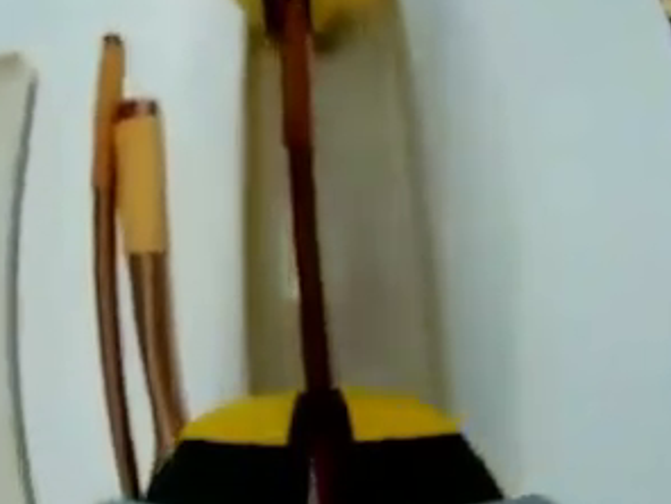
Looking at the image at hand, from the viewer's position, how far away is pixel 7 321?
13.8cm

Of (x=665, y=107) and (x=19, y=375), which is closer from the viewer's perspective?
(x=19, y=375)

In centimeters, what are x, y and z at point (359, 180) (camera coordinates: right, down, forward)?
(0.8, -2.3, 15.0)

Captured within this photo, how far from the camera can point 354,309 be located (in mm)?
143

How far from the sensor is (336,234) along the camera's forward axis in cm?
14.7

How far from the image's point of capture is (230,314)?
0.14 meters

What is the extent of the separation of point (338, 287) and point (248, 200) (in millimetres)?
39

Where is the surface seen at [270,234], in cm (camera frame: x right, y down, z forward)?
(-2.0, -0.5, 14.6)

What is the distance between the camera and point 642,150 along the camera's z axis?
0.16m

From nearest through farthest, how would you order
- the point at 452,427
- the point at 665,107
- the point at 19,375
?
1. the point at 452,427
2. the point at 19,375
3. the point at 665,107

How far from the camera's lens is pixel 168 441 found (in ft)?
0.42

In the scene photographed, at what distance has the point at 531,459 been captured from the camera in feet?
0.45

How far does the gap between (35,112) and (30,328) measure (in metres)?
0.08

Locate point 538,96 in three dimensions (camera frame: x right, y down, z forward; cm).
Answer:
(7.6, -5.6, 15.8)

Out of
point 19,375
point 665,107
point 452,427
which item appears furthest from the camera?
point 665,107

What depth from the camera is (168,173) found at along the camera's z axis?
14.9 centimetres

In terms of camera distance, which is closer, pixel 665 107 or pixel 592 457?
pixel 592 457

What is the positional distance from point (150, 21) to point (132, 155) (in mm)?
60

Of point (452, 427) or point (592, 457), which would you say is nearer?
point (452, 427)

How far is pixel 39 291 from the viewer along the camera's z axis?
0.462 feet

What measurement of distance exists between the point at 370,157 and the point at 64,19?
0.14 m

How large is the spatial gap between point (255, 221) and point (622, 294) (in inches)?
5.09

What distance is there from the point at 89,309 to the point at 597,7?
0.776 feet
